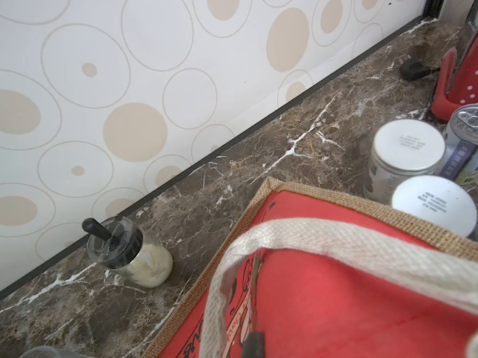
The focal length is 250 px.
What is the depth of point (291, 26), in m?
0.487
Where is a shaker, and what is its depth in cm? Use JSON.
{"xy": [120, 246], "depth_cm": 31.7}
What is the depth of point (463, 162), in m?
0.360
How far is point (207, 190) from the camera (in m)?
0.477
